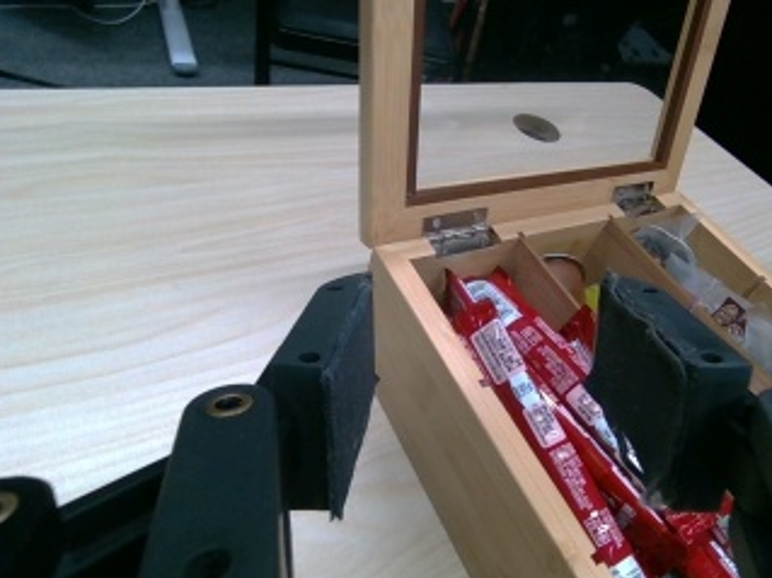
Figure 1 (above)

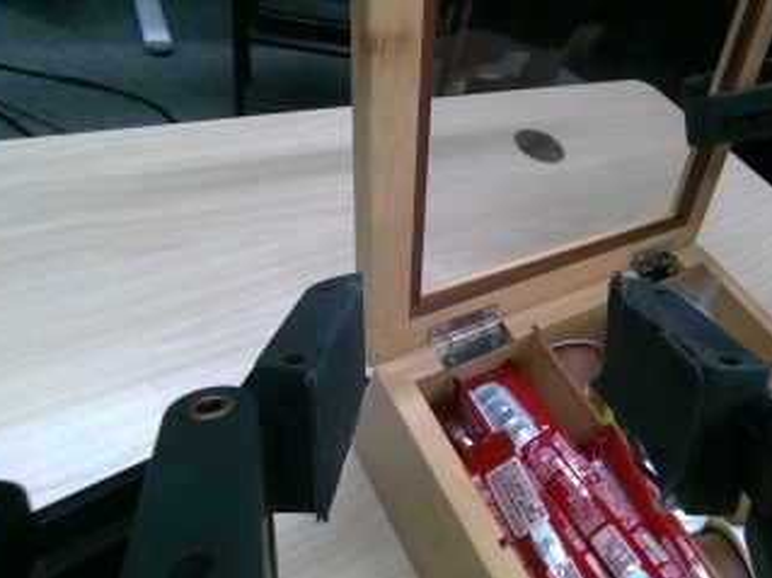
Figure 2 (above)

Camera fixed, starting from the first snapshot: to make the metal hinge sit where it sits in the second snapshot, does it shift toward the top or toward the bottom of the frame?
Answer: Toward the bottom
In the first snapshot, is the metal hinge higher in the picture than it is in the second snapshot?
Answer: Yes
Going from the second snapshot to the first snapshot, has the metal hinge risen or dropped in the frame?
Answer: Risen
